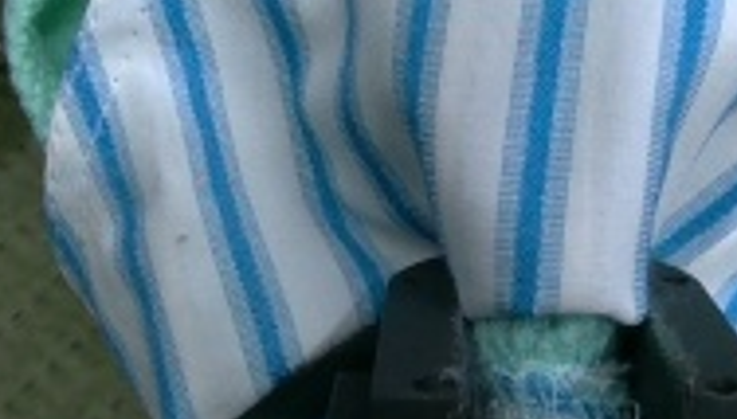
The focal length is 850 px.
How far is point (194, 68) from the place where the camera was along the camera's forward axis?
0.336 ft

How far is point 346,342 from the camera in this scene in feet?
0.327

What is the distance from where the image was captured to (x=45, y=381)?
309 millimetres

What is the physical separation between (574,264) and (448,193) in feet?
0.048

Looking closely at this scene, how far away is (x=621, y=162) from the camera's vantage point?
0.084 meters

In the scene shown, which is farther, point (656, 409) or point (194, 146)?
point (194, 146)

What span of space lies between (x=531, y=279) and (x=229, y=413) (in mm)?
40

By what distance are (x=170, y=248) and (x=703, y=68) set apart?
0.062 meters

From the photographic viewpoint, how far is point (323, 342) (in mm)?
100

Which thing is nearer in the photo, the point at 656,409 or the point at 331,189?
the point at 656,409

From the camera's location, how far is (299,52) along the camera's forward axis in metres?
0.100

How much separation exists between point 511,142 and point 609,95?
0.011m

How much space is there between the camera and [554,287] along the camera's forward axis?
0.085 m

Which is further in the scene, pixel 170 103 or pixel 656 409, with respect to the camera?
pixel 170 103

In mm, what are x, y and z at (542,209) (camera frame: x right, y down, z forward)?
(18, 0, 85)

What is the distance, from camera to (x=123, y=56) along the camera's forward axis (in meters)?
0.103

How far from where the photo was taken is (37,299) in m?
0.323

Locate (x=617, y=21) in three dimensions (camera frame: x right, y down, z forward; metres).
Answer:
(0.025, -0.019, 0.084)

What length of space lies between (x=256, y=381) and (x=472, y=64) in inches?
1.74

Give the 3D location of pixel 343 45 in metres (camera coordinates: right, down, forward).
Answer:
(-0.003, -0.018, 0.098)
